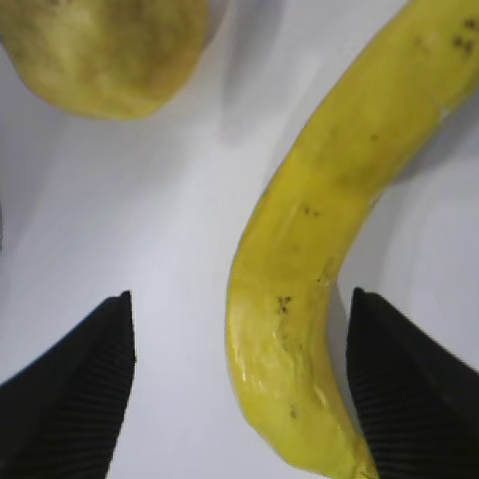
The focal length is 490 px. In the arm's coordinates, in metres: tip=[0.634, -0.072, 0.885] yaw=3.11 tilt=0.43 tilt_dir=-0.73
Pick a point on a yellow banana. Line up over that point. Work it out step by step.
Yellow banana: at (425, 62)
Spot straight below the gripper: (269, 287)
Gap right in the image: about 0.041 m
Gap up in the image: about 0.065 m
Image right, in the arm's axes = (cos(yaw), sin(yaw)) = (cos(3.11), sin(3.11)) = (-1.000, 0.032)
Image up, in the arm's axes = (-sin(yaw), cos(yaw)) = (-0.032, -1.000)
Move = gap right * image right + gap up * image up = 0.041 * (-1.000, 0.032) + 0.065 * (-0.032, -1.000) = (-0.043, -0.064) m
Goal = tip + move = (0.634, -0.072) + (-0.043, -0.064) = (0.591, -0.136) m
Distance to move = sqrt((-0.043)^2 + (-0.064)^2) = 0.077 m
Lined up already (within 0.02 m)? 0.077 >= 0.02, so no
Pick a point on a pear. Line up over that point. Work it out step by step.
Pear: at (102, 59)
Spot straight below the gripper: (269, 287)
Gap right in the image: about -0.044 m
Gap up in the image: about 0.068 m
Image right, in the arm's axes = (cos(yaw), sin(yaw)) = (cos(3.11), sin(3.11)) = (-1.000, 0.032)
Image up, in the arm's axes = (-sin(yaw), cos(yaw)) = (-0.032, -1.000)
Move = gap right * image right + gap up * image up = -0.044 * (-1.000, 0.032) + 0.068 * (-0.032, -1.000) = (0.042, -0.069) m
Goal = tip + move = (0.634, -0.072) + (0.042, -0.069) = (0.676, -0.141) m
Distance to move = sqrt(0.042^2 + (-0.069)^2) = 0.081 m
Lined up already (within 0.02 m)? 0.081 >= 0.02, so no
